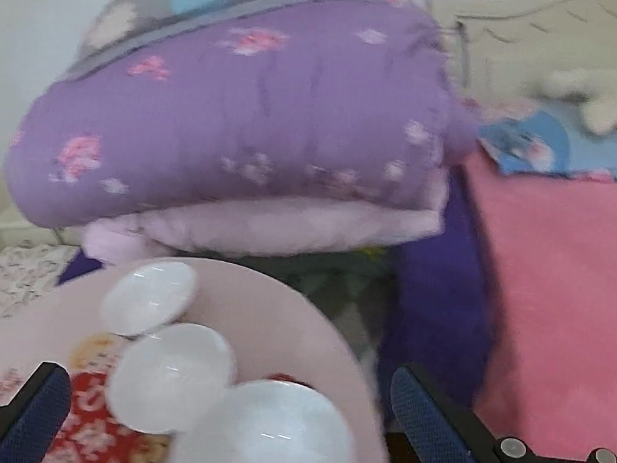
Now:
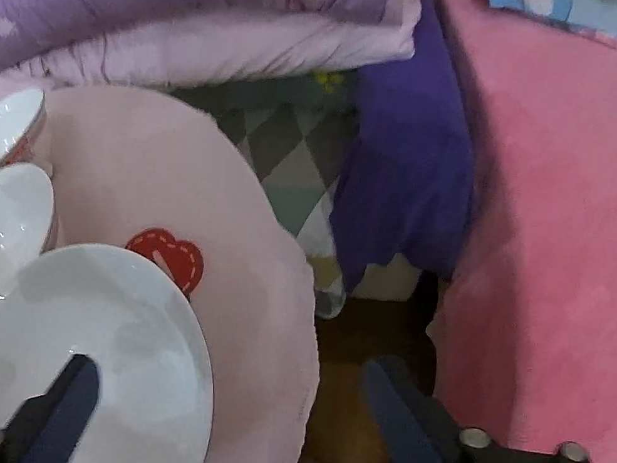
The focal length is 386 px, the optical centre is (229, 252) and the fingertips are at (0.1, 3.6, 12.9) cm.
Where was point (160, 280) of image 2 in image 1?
[319, 399]
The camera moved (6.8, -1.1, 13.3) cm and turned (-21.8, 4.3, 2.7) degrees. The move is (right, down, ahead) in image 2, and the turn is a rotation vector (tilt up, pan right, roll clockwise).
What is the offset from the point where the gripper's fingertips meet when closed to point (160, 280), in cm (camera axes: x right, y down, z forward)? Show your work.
In image 1: (319, 399)
Lens distortion: too large to triangulate
Depth ≈ 13.2 cm
Right of the camera = (x − centre x) × depth / focal length = (160 − 229) × 13.2 / 386 = -2.4 cm
Down from the camera = (y − centre y) × depth / focal length = (280 − 252) × 13.2 / 386 = 1.0 cm
From the fingertips = (right, down, depth) − fingertips = (-2.4, 1.0, 13.2) − (0.1, 3.6, 12.9) = (-2.5, -2.6, 0.3) cm
Is that point where the fingertips would close? no
